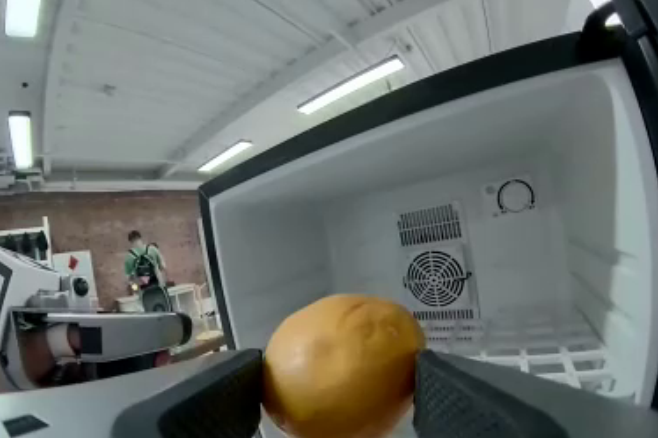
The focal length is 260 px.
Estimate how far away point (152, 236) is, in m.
3.91
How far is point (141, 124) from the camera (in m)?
2.71
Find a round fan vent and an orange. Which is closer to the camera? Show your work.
Round fan vent: at (438, 282), depth ≈ 35.0 cm
Orange: at (342, 375), depth ≈ 8.4 cm
Compare the depths: 8.4 < 35.0
Closer: orange
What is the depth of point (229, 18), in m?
1.66
